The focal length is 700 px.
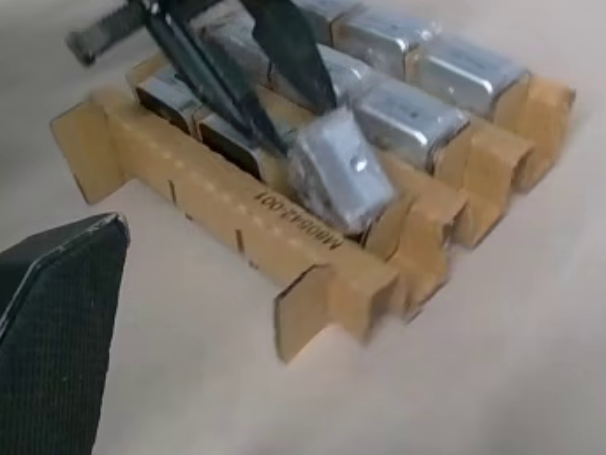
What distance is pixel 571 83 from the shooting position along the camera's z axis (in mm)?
365

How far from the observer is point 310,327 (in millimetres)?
270

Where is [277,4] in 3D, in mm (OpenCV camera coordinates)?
(-11, -94, 284)

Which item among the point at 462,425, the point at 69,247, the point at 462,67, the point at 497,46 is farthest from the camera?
the point at 497,46

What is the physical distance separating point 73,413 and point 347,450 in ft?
0.593

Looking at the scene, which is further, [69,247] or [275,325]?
[275,325]

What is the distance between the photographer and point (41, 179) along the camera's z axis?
35.1cm

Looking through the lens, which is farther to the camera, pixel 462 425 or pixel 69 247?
pixel 462 425

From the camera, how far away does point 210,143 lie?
30.8 centimetres

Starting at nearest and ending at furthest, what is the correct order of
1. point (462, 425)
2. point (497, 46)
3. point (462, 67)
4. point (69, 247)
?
1. point (69, 247)
2. point (462, 425)
3. point (462, 67)
4. point (497, 46)

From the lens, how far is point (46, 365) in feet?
0.241

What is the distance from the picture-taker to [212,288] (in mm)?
299

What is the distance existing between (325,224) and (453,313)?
2.51 inches

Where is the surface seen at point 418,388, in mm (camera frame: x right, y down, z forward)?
(42, 59, 258)

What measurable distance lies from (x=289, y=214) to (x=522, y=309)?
0.100 metres

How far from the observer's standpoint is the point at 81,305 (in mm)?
84

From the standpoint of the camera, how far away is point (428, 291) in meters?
0.277

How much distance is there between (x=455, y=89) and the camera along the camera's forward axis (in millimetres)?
309

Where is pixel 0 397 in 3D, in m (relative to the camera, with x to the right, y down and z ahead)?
(-0.028, 0.016, 0.064)

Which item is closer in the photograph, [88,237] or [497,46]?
[88,237]

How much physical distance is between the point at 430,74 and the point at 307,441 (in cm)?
17.1

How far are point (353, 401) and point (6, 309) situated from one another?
0.667 ft
